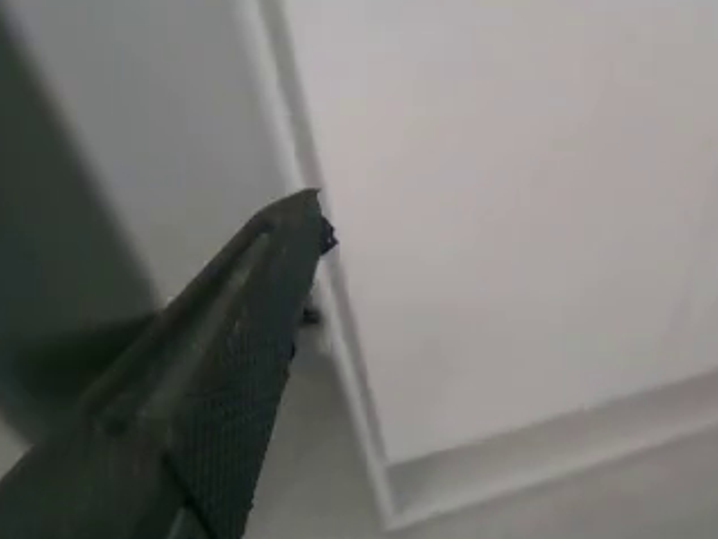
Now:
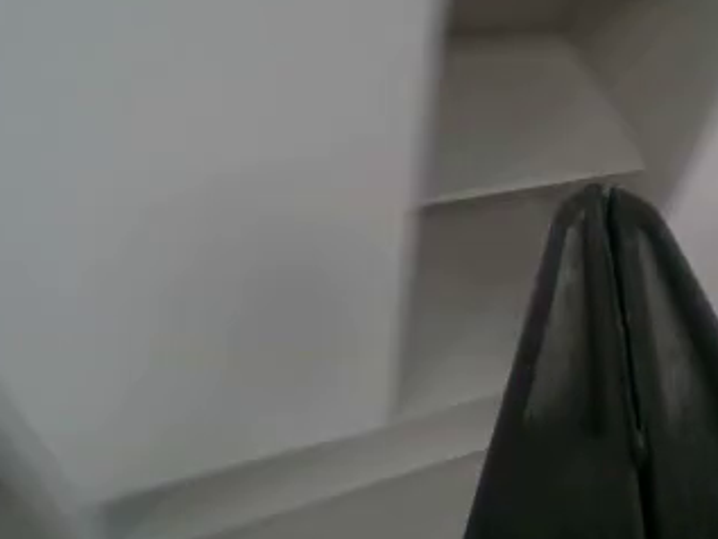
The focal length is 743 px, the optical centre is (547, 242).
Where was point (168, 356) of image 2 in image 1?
[524, 178]
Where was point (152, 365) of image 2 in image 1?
[508, 188]
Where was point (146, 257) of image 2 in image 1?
[537, 57]
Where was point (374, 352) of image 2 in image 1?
[694, 186]
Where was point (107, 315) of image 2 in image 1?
[486, 127]
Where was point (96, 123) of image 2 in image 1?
out of view
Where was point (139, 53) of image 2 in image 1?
out of view
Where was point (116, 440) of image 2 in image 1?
[458, 272]
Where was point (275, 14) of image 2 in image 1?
out of view
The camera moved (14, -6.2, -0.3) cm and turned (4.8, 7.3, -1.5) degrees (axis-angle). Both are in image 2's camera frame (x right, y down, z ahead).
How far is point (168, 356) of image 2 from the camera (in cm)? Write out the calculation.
In image 1: (524, 178)
Lens distortion: small
With the camera's turn undone = (524, 178) rotated by (-4.8, -7.3, 1.5) degrees = (429, 238)
Disparity in x = 429 − 168 = 261 px
Pixels from centre = 429 − 547 = -118 px
Depth = (focal length × move right − pixels from centre × move ahead) / disparity = (743 × 14 − (-118) × (-0.3)) / 261 = (10402 − 35.4) / 261 = 10366.6 / 261 = 39.7 cm
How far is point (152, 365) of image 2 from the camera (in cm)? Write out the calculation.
In image 1: (508, 188)
Lens distortion: small
With the camera's turn undone = (508, 188) rotated by (-4.8, -7.3, 1.5) degrees = (413, 248)
Disparity in x = 413 − 152 = 261 px
Pixels from centre = 413 − 547 = -134 px
Depth = (focal length × move right − pixels from centre × move ahead) / disparity = (743 × 14 − (-134) × (-0.3)) / 261 = (10402 − 40.2) / 261 = 10361.8 / 261 = 39.7 cm
